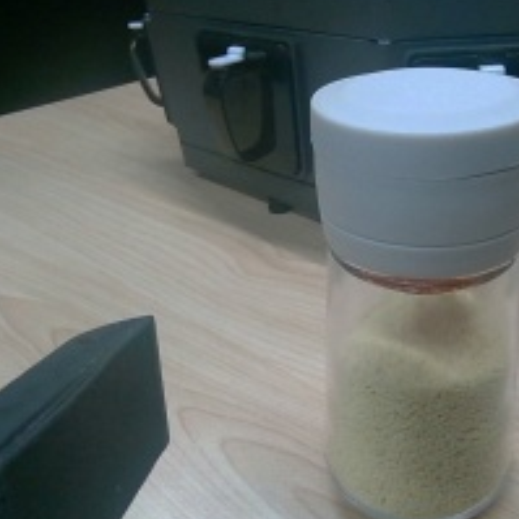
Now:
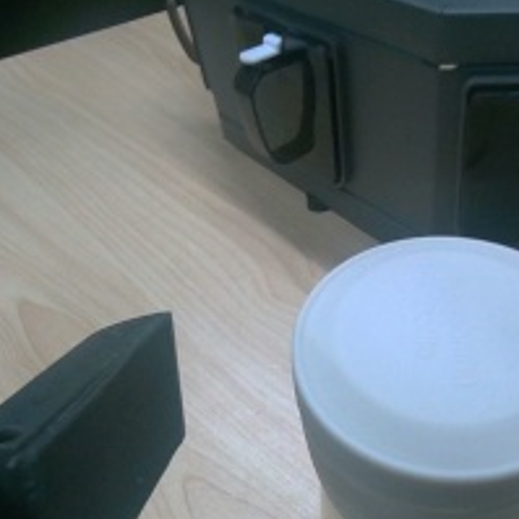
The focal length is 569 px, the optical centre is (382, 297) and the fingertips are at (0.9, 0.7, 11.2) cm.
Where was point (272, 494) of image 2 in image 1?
[267, 412]
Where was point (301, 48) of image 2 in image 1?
[260, 57]
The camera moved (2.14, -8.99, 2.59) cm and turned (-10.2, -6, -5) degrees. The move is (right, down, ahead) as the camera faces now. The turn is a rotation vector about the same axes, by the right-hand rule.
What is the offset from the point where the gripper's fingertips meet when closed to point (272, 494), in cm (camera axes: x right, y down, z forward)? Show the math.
Match in image 1: (267, 412)
Lens distortion: small
Without the rotation = (267, 412) rotated by (10.2, 6, 5) degrees = (325, 301)
Disparity in y = 301 − 494 = -193 px
Pixels from centre = 301 − 297 = 4 px
Depth = (focal length × move down − pixels from centre × move ahead) / disparity = (569 × (-8.99) − 4 × 2.59) / (-193) = (-5115.31 − 10.36) / (-193) = -5125.67 / (-193) = 26.6 cm
Right of the camera = (x − centre x) × depth / focal length = (272 − 382) × 26.6 / 569 = -5.1 cm
Down from the camera = (y − centre y) × depth / focal length = (494 − 297) × 26.6 / 569 = 9.2 cm
From the fingertips = (right, down, depth) − fingertips = (-5.1, 9.2, 26.6) − (0.9, 0.7, 11.2) = (-6.0, 8.5, 15.4) cm
Between the fingers? no
